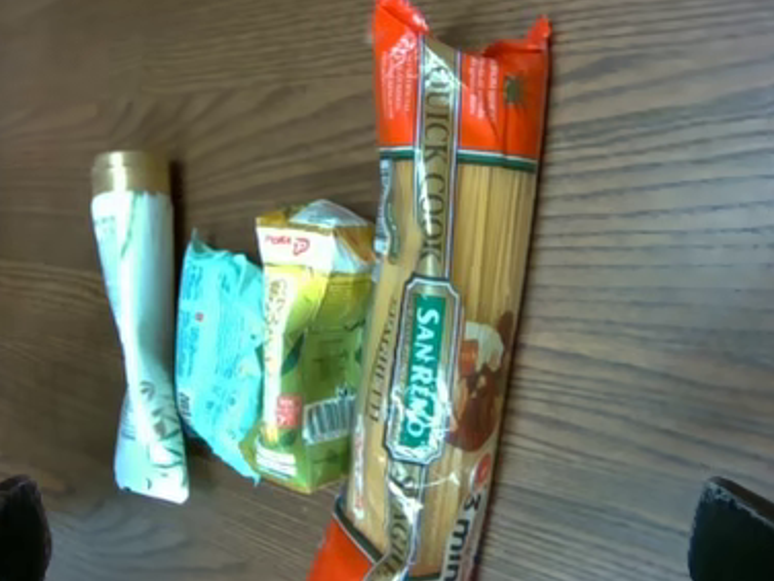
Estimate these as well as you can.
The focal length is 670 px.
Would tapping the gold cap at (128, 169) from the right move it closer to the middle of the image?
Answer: no
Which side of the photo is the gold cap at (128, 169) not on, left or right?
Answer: right
